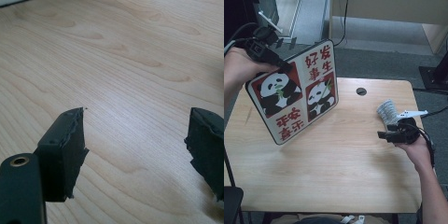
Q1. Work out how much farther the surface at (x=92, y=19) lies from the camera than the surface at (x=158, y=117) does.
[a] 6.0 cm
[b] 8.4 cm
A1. b

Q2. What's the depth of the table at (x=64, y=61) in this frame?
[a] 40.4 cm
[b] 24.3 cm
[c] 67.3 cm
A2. b

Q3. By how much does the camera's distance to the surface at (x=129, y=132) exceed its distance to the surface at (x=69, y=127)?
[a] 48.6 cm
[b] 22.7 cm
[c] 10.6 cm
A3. c

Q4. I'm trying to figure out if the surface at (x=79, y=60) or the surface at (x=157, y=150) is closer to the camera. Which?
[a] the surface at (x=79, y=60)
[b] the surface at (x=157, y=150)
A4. b

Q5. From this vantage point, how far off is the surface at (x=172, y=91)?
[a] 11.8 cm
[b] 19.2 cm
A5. b

